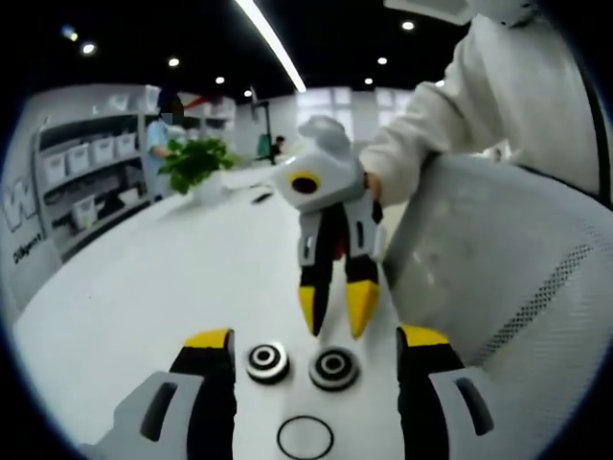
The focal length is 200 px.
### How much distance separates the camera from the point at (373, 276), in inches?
6.4 inches

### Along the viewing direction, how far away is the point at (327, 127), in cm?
15.9 centimetres

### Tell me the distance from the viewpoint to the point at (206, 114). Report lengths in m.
2.850 metres

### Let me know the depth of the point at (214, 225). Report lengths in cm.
52.5 centimetres

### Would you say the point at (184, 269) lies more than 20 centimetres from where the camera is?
Yes

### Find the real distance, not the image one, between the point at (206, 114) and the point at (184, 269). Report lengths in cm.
375.5 centimetres

